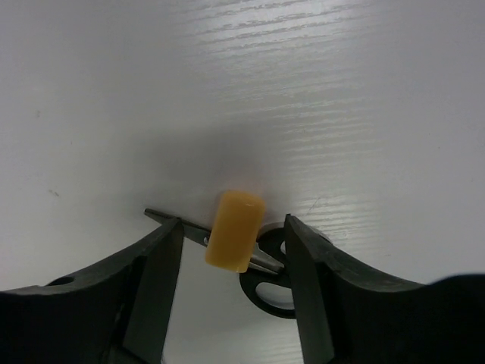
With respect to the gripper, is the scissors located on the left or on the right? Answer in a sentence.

The answer is right.

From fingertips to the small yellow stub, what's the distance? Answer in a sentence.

It measures 1.0 centimetres.

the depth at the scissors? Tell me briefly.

18.1 centimetres, roughly.

